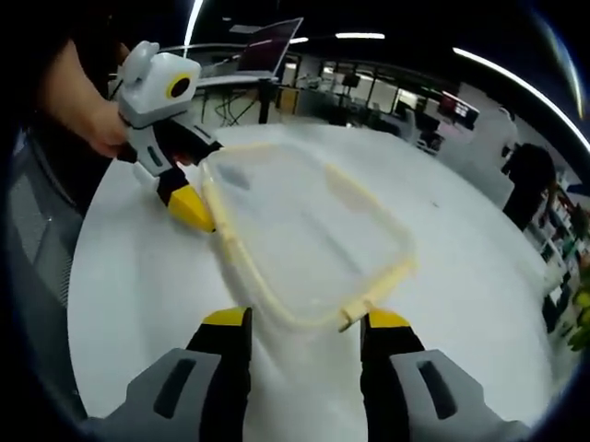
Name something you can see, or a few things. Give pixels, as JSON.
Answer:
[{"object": "yellow latch", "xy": [355, 317]}, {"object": "container", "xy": [305, 226]}, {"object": "laptop screen", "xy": [267, 46]}]

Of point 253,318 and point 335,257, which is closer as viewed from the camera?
point 253,318

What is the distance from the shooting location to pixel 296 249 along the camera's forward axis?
169 millimetres

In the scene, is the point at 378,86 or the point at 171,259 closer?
the point at 171,259

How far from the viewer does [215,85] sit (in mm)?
383

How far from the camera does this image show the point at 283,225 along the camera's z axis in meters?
0.189

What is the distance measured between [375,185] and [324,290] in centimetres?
25.4

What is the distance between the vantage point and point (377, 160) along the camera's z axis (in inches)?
17.91

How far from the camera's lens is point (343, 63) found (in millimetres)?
4083

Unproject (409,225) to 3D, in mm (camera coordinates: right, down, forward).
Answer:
(157, 2, 258)

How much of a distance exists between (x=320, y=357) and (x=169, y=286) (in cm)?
13.2

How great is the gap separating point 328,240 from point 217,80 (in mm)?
596

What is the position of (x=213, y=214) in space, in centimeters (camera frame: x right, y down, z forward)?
(-7.5, -0.8, 15.3)

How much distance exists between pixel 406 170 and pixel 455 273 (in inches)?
13.36

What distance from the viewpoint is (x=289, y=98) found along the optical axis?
14.010 feet

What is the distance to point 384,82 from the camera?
3814 mm

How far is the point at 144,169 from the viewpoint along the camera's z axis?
0.256 metres
